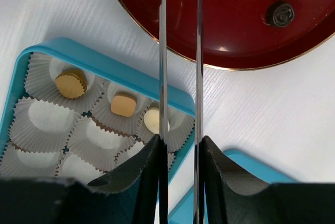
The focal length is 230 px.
[request] How much does the wrist need to advance for the fingertips to be even with the red plate seen at [231, 35]? Measure in centimetres. Answer in a sentence.
[reply] Along where the gripper points, the separation between its tips and the red plate seen at [231, 35] is 14.4 centimetres.
[request] Tell me the sideways offset of the red plate seen at [231, 35] relative to the end effector. Measure in centimetres. Answer in a sentence.
[reply] The off-center distance of the red plate seen at [231, 35] from the gripper centerline is 5.3 centimetres to the right.
